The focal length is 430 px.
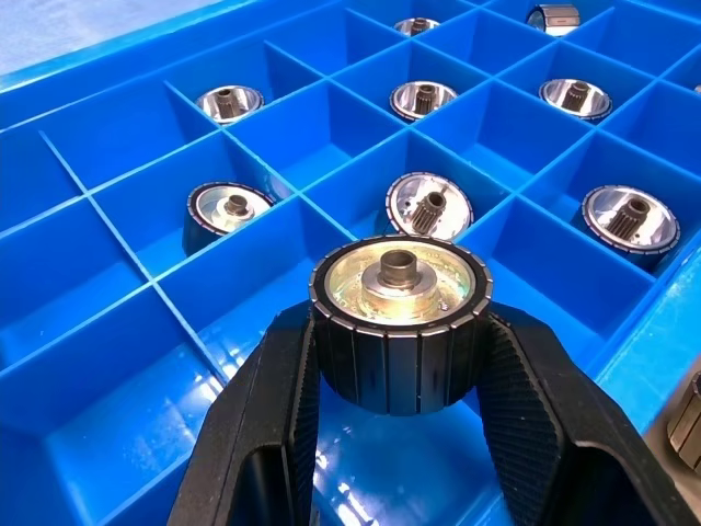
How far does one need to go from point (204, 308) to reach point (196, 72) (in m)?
0.114

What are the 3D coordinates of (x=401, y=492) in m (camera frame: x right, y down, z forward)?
(0.016, 0.066, 0.123)

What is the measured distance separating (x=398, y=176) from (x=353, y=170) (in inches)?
1.13

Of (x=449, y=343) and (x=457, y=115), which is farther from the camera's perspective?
(x=457, y=115)

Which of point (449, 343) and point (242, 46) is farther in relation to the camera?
point (242, 46)

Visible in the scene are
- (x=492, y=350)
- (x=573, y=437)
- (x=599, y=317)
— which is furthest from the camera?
(x=599, y=317)

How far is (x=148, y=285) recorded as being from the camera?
127 mm

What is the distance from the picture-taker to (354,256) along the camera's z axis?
0.318 ft

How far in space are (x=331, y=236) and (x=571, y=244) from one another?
3.19 inches

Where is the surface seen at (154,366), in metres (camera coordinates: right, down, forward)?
(-0.065, 0.036, 0.149)

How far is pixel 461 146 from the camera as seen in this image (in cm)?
20.8

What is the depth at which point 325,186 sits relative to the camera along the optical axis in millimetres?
160

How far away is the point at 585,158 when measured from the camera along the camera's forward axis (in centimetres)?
17.9

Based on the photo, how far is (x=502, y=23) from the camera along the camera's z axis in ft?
0.731

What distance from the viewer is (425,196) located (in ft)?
0.529

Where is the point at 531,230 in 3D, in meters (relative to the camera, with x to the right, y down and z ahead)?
(0.067, -0.011, 0.153)

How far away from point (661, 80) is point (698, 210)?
0.068 metres

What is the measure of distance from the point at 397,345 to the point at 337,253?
0.030m

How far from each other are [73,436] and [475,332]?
131mm

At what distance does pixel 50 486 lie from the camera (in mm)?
123

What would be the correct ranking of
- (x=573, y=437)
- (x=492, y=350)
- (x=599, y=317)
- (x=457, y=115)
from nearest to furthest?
(x=573, y=437), (x=492, y=350), (x=599, y=317), (x=457, y=115)

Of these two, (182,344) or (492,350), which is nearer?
(492,350)

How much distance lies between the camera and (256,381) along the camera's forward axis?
6.8cm
